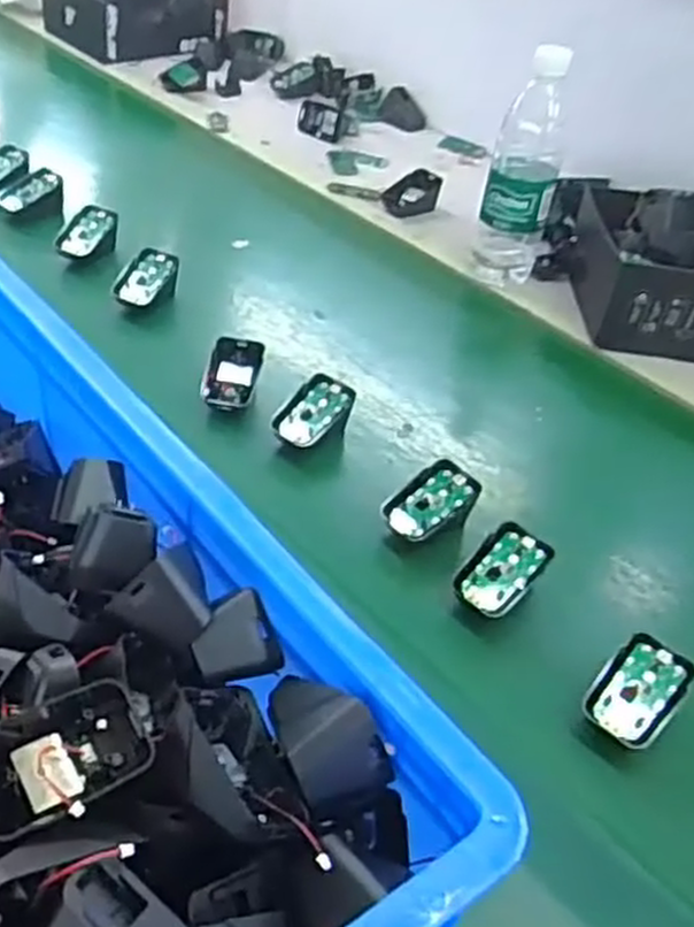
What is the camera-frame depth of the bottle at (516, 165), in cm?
88.2
